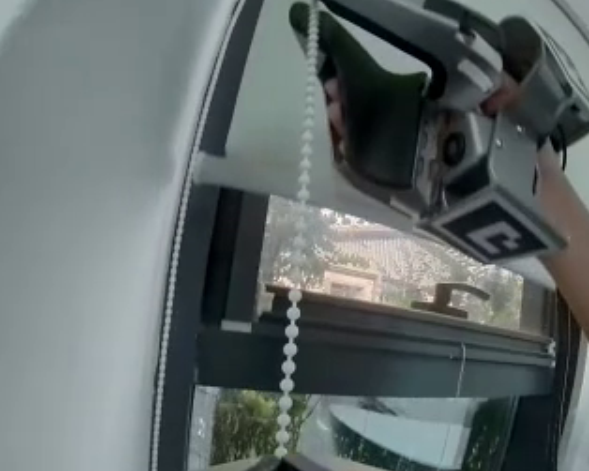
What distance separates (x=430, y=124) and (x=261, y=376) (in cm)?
27.0

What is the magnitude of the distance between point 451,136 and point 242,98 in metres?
0.176

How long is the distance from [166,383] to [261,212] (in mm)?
200

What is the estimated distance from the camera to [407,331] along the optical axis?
0.340 m

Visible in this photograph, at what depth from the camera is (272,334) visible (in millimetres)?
287

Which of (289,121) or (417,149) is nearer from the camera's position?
(417,149)

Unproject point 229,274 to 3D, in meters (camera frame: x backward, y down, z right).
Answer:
(-0.287, 0.039, -0.067)

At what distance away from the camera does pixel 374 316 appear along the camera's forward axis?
331mm

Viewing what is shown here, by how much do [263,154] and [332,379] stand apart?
250mm

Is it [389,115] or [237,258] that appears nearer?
[389,115]

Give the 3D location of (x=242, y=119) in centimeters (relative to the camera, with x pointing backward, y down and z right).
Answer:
(-24.5, -10.1, -4.2)

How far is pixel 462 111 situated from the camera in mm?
157

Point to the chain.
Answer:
[295,291]

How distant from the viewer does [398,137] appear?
16.1cm

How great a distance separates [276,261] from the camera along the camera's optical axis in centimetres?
32.2

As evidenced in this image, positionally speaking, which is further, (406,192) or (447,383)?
(447,383)

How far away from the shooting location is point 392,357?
12.83 inches

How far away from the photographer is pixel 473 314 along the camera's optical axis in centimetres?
44.0
